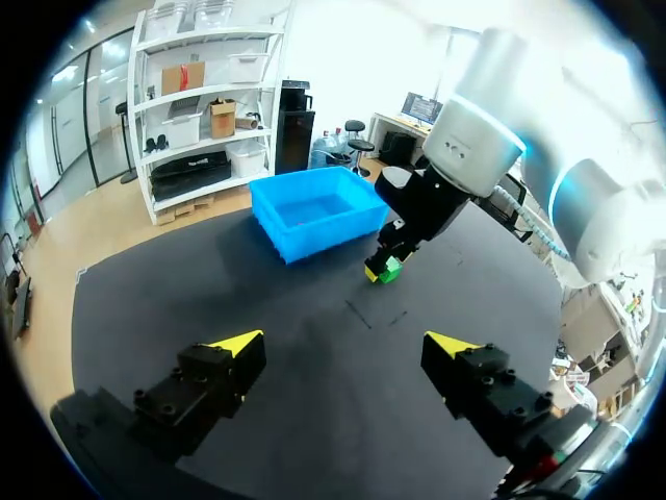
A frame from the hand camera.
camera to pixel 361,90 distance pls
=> 2031 millimeters from the camera.
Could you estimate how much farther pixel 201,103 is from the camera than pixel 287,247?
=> My estimate is 789 millimeters.
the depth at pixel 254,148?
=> The depth is 1637 millimeters.
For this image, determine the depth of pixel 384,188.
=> Pixel 384,188 sits about 263 millimeters away.
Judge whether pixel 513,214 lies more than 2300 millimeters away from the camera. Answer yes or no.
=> No
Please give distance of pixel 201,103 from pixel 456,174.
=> It's about 1841 millimeters.
